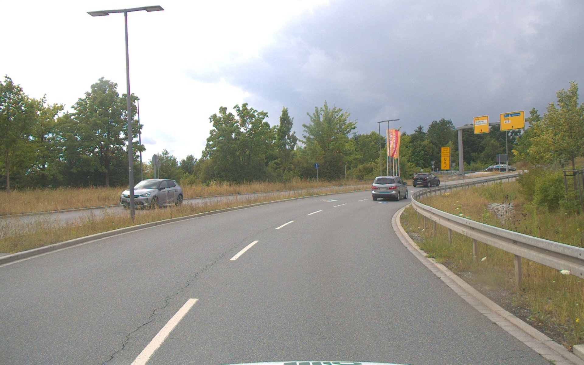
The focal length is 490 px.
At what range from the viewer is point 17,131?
34.5 m

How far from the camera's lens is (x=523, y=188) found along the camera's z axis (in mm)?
29433

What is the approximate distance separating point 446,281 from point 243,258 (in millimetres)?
3797

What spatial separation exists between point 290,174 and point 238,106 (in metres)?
10.1

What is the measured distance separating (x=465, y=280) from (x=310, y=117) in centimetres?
5889

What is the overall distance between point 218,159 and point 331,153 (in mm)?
15897

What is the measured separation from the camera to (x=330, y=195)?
123 feet

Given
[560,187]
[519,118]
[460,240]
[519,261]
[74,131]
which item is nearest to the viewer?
[519,261]

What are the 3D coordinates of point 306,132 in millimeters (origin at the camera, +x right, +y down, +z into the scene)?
(1301, -6022, 65296)

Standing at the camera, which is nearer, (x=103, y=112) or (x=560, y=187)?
(x=560, y=187)

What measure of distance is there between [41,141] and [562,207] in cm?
3983

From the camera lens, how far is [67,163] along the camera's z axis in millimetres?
45903

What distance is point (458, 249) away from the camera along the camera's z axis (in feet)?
32.4

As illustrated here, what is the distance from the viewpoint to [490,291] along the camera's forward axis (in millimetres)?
7022

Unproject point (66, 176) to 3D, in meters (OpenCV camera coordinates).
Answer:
(-20.75, -0.29, 44.27)

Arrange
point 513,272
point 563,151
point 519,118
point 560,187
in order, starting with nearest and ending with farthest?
point 513,272, point 563,151, point 560,187, point 519,118

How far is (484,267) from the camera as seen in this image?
8068mm

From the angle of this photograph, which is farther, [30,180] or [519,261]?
[30,180]

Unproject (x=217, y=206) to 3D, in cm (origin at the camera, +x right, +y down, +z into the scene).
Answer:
(-367, 118, 2259)

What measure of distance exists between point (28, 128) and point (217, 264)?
30610 millimetres

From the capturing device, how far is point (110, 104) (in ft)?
143

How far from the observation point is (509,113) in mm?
61270

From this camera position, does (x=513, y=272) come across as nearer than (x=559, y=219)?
Yes
